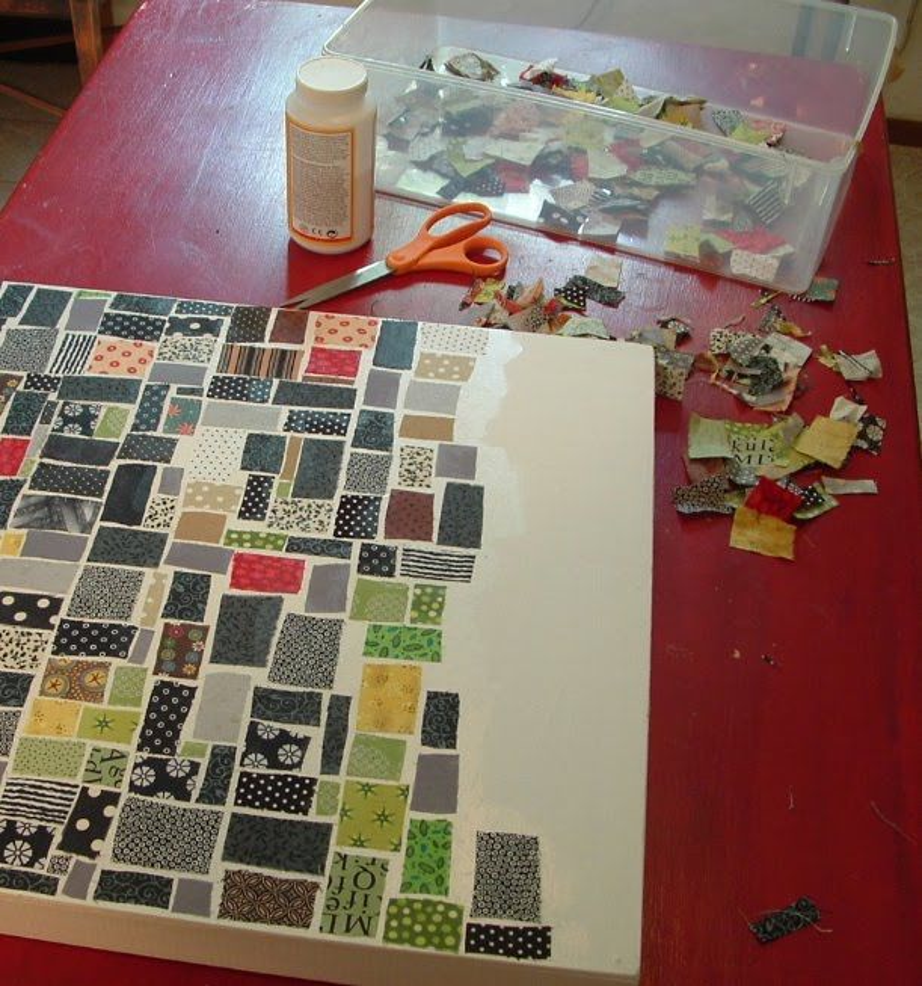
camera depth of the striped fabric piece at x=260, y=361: 122.6 centimeters.
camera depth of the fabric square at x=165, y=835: 99.2 centimeters.
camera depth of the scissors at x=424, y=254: 135.2 centimeters.
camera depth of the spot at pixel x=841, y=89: 152.2 centimeters.
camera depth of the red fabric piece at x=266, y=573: 110.5 centimeters.
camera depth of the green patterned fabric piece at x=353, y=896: 97.9 centimeters.
